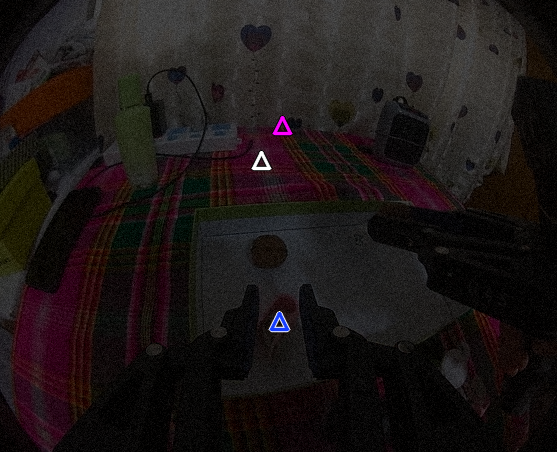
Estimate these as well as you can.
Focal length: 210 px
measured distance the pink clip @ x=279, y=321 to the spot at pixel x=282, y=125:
431 mm.
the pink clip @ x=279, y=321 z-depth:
138 mm.
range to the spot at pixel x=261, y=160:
315 mm.
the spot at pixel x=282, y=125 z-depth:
439 mm.
